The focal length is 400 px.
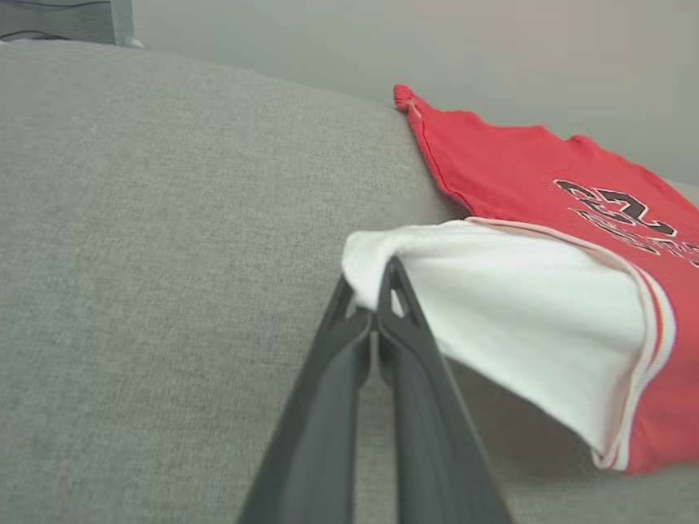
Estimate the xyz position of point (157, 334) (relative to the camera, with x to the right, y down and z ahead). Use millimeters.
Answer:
(-90, 34, 190)

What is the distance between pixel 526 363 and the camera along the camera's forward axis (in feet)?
0.402

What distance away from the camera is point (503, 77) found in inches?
23.25

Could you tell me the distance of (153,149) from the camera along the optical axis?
264 mm

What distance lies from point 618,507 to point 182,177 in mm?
302

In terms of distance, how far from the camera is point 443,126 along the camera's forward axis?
38.7 centimetres

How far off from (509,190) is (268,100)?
0.720 ft

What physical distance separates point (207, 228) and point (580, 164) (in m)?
0.374

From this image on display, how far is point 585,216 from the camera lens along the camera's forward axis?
31.0cm

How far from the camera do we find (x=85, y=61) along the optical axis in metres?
0.327

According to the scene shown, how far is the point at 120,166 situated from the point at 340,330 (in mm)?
233

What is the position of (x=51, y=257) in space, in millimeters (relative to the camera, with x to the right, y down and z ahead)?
(-151, -2, 201)

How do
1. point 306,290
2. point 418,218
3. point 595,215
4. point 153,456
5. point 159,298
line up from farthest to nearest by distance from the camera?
point 595,215 > point 418,218 > point 306,290 > point 159,298 > point 153,456

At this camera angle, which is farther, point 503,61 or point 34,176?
point 503,61

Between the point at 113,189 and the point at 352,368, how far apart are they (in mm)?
224

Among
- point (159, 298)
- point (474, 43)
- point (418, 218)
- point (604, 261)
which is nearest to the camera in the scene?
point (604, 261)

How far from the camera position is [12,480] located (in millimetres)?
147

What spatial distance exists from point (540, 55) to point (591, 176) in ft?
0.940

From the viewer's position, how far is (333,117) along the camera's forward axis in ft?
1.141

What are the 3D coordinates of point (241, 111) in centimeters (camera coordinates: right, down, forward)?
(-8.8, -12.4, 31.9)

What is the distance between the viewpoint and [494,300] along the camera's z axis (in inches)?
4.51

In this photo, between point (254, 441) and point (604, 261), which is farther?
point (254, 441)

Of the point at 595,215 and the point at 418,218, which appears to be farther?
the point at 595,215
